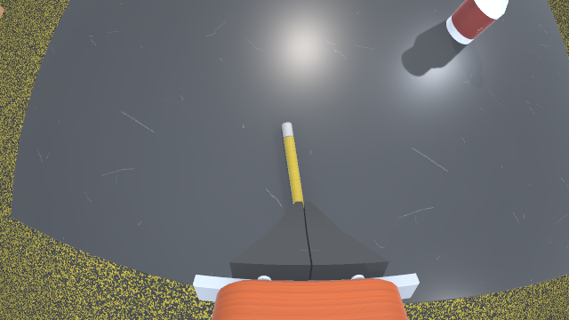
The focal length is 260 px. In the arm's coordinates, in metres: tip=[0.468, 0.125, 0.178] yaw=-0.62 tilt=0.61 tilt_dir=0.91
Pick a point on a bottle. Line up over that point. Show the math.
Bottle: at (474, 19)
Where the gripper would land if lowered vertically: (293, 200)
Offset right in the picture ≈ 0.222 m
Offset up in the picture ≈ 0.212 m
Picture right, in the arm's axes = (cos(yaw), sin(yaw)) = (cos(-0.62), sin(-0.62)) = (0.814, -0.581)
Picture up, in the arm's axes = (-sin(yaw), cos(yaw)) = (0.581, 0.814)
Move = offset right × picture right + offset up × picture up = 0.222 × (0.814, -0.581) + 0.212 × (0.581, 0.814) = (0.304, 0.044) m
Target = tip + move = (0.468, 0.125) + (0.304, 0.044) = (0.772, 0.169) m
Length of the move = √(0.304² + 0.044²) = 0.307 m
Lined up already (within 0.02 m)? 0.307 ≥ 0.02, so no
